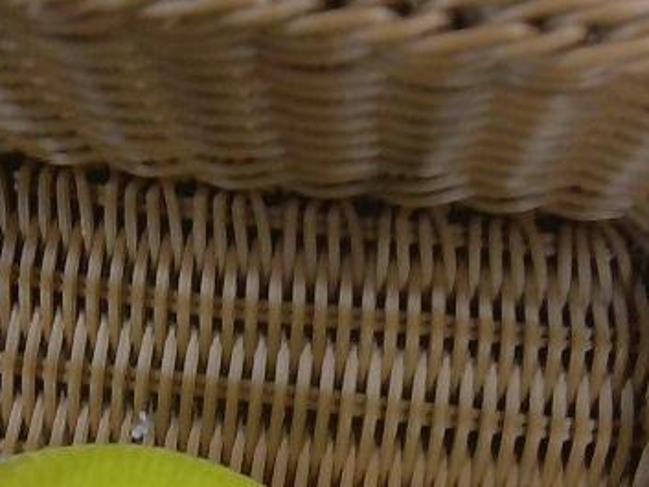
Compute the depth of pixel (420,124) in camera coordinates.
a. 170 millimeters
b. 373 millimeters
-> a.
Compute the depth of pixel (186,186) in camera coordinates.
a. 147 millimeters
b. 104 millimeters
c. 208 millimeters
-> c.
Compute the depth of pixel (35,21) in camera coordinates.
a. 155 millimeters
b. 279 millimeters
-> a.
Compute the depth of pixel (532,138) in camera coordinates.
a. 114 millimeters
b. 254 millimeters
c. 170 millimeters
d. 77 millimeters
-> c.
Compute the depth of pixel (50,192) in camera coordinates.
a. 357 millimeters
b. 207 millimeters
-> b.
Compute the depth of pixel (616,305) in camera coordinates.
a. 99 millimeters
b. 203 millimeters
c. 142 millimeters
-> b.
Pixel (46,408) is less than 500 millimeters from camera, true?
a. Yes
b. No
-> a.
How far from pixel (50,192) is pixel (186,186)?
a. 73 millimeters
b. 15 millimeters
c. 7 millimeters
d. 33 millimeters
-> d.
